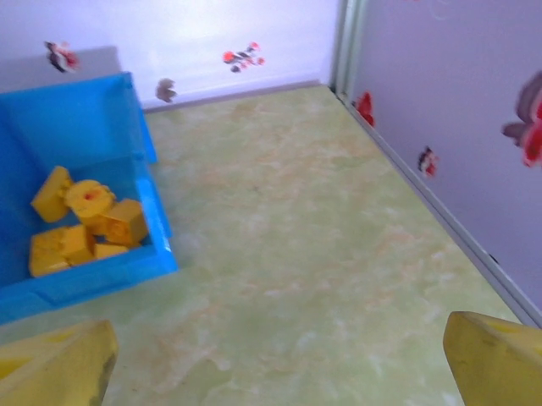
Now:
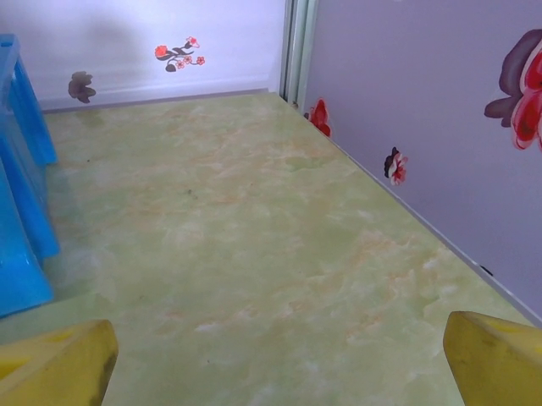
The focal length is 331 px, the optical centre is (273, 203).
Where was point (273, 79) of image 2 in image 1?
[324, 71]
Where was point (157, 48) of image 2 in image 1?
[225, 54]
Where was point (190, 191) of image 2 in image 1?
[256, 188]
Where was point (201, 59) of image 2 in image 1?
[262, 60]
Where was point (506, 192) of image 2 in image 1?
[514, 199]
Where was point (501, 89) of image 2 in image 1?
[517, 115]
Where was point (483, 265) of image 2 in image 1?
[491, 254]
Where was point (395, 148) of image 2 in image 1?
[427, 147]
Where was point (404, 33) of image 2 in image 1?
[442, 49]
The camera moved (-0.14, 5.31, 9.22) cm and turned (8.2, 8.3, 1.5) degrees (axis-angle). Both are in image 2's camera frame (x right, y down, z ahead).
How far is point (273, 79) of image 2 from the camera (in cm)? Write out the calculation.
In image 1: (324, 71)
Lens distortion: small
With the camera's turn undone = (324, 71) rotated by (-8.2, -8.3, -1.5) degrees = (272, 124)
Disparity in y = 124 - 79 = 45 px
Pixels from centre = 124 - 203 = -79 px
Depth = (focal length * move down - pixels from centre * move ahead) / disparity = (331 * 5.31 - (-79) * 9.22) / 45 = (1757.61 - (-728.38)) / 45 = 2485.99 / 45 = 55.2 cm
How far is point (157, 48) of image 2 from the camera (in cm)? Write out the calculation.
In image 1: (225, 54)
Lens distortion: small
With the camera's turn undone = (225, 54) rotated by (-8.2, -8.3, -1.5) degrees = (175, 106)
Disparity in y = 106 - 48 = 58 px
Pixels from centre = 106 - 203 = -97 px
Depth = (focal length * move down - pixels from centre * move ahead) / disparity = (331 * 5.31 - (-97) * 9.22) / 58 = (1757.61 - (-894.34)) / 58 = 2651.95 / 58 = 45.7 cm
